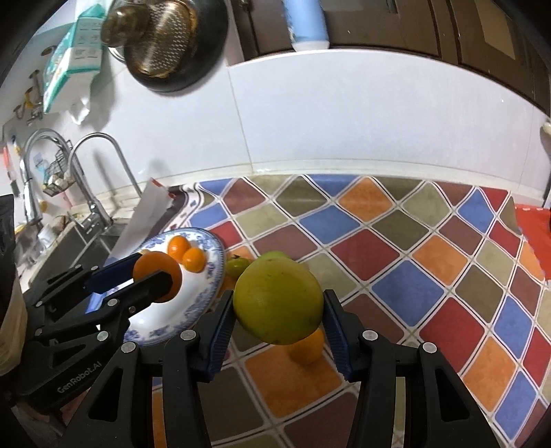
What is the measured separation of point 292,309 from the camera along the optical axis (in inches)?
3.82

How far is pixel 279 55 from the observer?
0.764 feet

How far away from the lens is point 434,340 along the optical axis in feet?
0.497

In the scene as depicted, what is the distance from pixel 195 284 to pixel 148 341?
9.8 cm

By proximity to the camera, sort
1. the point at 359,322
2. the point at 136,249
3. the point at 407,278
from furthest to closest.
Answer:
the point at 136,249
the point at 407,278
the point at 359,322

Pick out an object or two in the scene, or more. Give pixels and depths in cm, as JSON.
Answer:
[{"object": "patchwork cloth", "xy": [396, 262], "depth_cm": 23.4}, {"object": "plate", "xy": [165, 321], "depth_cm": 21.9}, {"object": "big yellow-green fruit", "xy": [278, 302], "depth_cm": 9.7}]

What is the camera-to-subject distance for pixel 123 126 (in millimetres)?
361

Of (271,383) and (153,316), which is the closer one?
(271,383)

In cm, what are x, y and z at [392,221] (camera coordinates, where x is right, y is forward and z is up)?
(17.2, 28.9, 2.4)

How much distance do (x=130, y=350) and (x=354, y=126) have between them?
0.363 meters

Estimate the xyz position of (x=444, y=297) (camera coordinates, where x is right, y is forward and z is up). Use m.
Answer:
(0.191, 0.181, -0.069)

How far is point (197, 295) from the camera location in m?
0.241

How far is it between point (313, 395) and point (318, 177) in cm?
30.4

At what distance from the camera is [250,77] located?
0.265 meters

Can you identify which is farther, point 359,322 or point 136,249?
point 136,249

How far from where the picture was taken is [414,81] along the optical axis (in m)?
0.203

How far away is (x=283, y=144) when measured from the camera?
1.118ft

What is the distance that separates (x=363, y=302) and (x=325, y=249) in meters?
0.091
